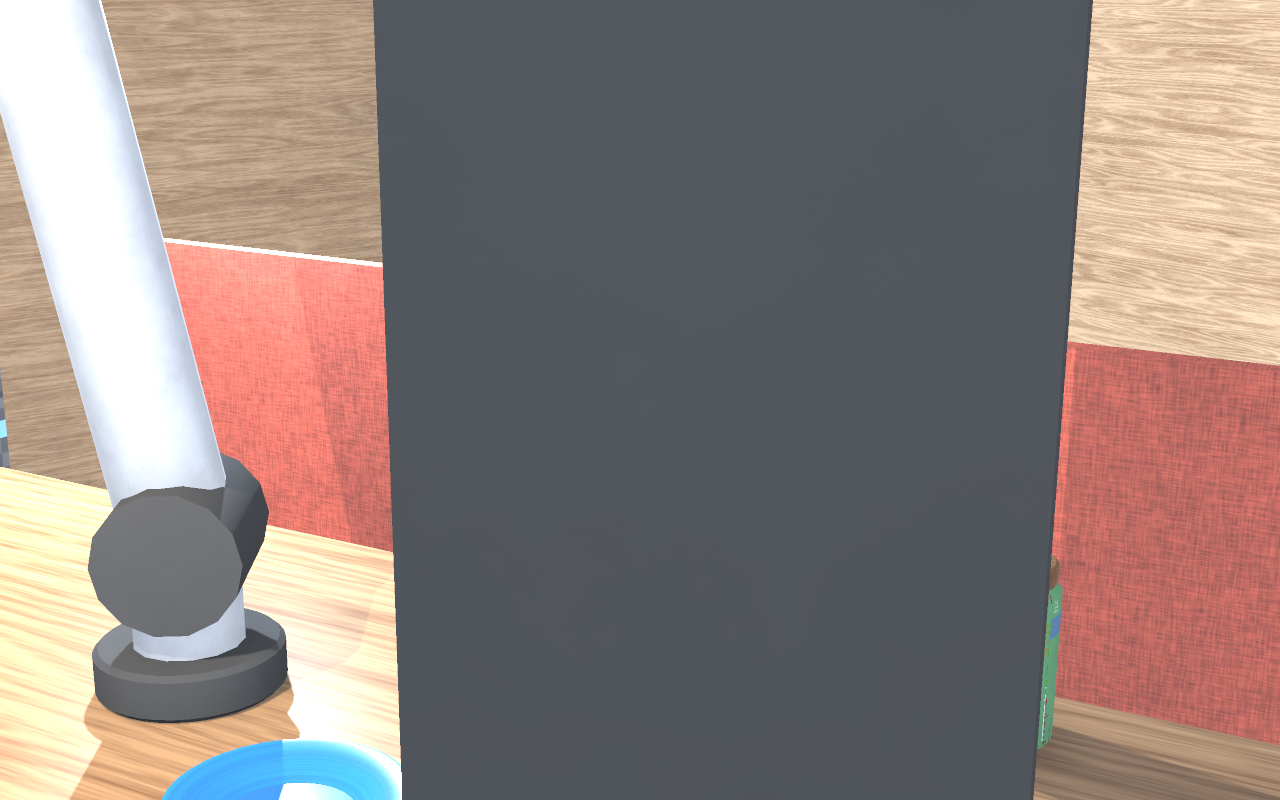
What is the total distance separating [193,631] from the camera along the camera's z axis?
1.113 metres

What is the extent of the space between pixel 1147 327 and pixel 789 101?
3.482 m

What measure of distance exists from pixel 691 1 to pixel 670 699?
0.975 feet

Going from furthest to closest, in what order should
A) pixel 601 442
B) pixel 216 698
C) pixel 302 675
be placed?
pixel 302 675 > pixel 216 698 > pixel 601 442

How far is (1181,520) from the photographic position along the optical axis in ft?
4.238

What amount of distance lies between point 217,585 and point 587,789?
0.461 m

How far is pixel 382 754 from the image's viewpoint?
3.411 feet

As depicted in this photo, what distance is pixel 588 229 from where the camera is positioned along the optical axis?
0.664 meters

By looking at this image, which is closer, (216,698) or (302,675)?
(216,698)

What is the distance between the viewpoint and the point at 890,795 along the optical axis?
0.727 m

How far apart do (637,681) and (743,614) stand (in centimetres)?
5.6

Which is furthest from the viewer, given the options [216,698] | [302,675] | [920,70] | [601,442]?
[302,675]

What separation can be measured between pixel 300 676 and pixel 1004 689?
63.6cm

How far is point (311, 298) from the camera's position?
168.1 cm

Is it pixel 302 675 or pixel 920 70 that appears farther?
pixel 302 675

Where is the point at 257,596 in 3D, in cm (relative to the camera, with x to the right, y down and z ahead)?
(-31.4, 16.1, 134.4)

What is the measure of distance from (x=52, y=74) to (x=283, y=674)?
1.450ft

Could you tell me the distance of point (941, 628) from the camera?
705 mm

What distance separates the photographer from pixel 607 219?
2.173 ft

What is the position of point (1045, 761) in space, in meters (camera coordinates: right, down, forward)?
(0.266, 0.237, 1.074)

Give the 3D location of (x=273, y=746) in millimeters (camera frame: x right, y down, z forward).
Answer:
(-236, 223, 1052)

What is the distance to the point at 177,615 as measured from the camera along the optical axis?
3.641 feet
